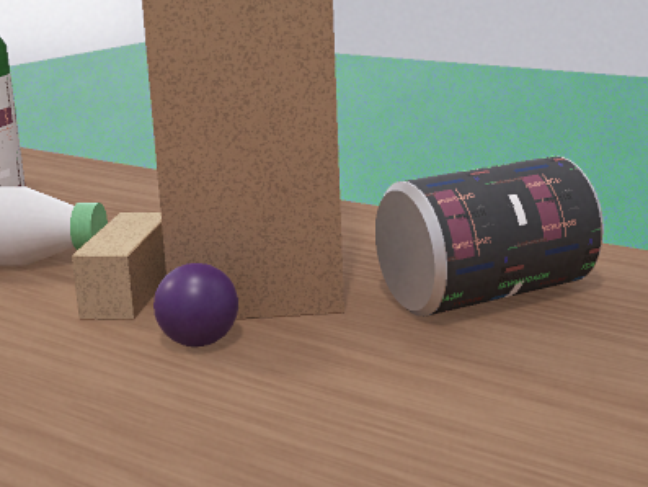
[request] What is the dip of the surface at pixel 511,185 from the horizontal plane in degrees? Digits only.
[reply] 29
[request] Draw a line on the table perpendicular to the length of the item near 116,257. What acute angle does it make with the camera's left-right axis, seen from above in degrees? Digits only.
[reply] 9
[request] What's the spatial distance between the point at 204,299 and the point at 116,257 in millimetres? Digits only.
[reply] 74
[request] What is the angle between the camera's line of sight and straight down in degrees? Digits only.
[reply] 71
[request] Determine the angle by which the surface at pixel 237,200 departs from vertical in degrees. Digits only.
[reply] 0
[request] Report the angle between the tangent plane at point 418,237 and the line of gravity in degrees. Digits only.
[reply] 0
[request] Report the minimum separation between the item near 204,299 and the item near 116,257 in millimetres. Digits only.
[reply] 30
